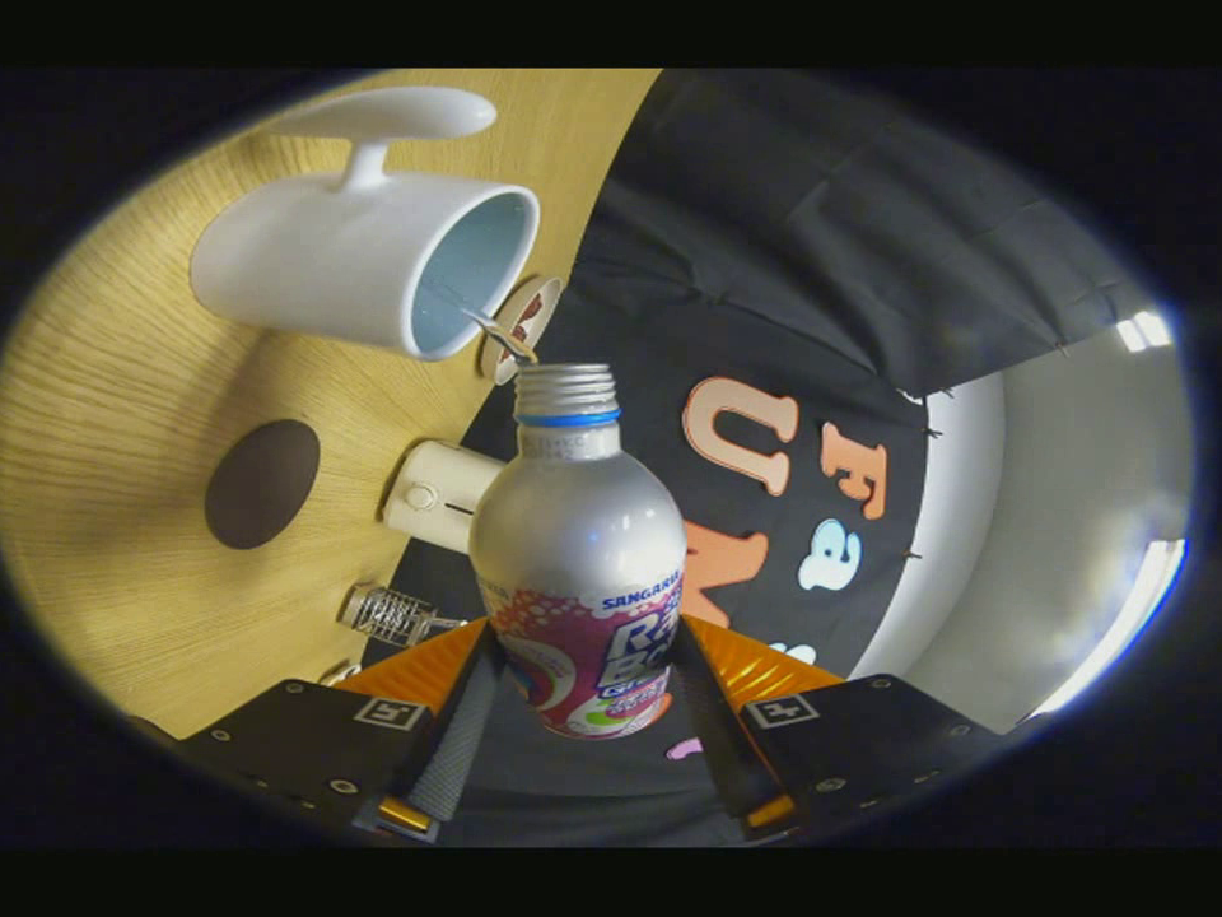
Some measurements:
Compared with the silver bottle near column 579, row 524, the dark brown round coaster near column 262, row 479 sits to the left in the photo.
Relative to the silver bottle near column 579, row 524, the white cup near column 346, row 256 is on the left in the image.
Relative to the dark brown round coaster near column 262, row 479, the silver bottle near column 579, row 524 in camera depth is closer.
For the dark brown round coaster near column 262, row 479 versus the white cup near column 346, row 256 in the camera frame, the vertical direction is down.
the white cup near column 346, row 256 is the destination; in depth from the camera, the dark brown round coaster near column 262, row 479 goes closer
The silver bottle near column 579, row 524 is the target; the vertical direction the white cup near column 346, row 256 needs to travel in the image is down.
